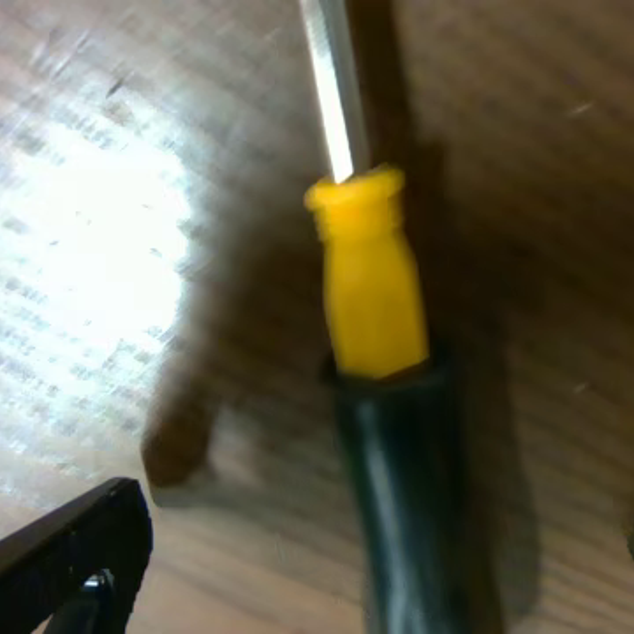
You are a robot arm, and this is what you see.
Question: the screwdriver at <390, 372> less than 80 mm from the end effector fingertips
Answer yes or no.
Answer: yes

